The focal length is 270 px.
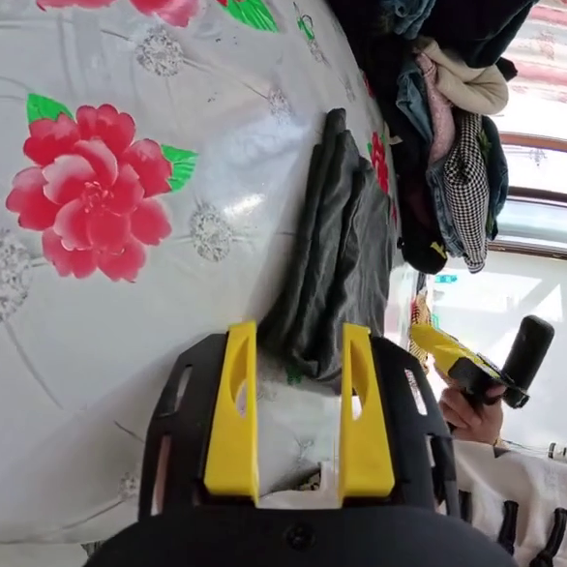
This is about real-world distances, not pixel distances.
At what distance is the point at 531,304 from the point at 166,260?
116.30 inches

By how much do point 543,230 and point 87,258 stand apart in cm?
347.3

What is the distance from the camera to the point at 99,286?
0.365 ft

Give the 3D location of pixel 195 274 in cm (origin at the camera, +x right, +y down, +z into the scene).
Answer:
(-5.4, -0.7, 16.4)

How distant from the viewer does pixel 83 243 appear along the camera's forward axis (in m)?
0.105

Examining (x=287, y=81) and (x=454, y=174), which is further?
(x=454, y=174)

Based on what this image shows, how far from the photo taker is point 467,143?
1.839 feet

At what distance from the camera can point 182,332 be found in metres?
0.153

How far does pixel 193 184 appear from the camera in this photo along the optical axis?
0.160 metres

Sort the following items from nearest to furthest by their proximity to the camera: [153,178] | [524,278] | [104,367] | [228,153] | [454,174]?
[104,367] → [153,178] → [228,153] → [454,174] → [524,278]

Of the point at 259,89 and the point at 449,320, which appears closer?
the point at 259,89

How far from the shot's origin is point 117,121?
0.114 m

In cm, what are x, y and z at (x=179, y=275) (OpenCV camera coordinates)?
(-6.0, -0.6, 15.3)

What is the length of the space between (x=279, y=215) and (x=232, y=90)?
4.36 inches

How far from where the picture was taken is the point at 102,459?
99mm

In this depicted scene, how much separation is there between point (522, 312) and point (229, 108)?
9.323 ft

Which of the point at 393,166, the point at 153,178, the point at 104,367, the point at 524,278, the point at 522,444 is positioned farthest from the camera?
the point at 524,278

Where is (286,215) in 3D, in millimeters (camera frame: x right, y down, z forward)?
(2, -63, 250)

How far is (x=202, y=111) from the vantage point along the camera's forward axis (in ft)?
0.526

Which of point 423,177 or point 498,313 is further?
point 498,313

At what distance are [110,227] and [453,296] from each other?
2828mm

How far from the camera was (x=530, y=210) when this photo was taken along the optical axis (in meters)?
2.025

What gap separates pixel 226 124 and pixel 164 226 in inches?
3.64
